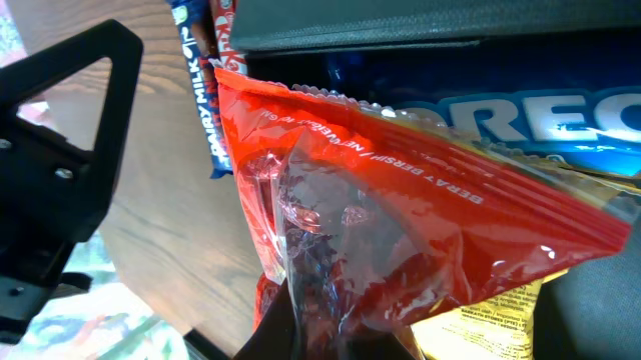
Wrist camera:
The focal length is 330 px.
pixel (48, 64) depth from viewpoint: 121 mm
pixel (202, 141) z-depth: 298 mm
closer to camera (pixel (202, 78) vs pixel (47, 264)): Pixel (47, 264)
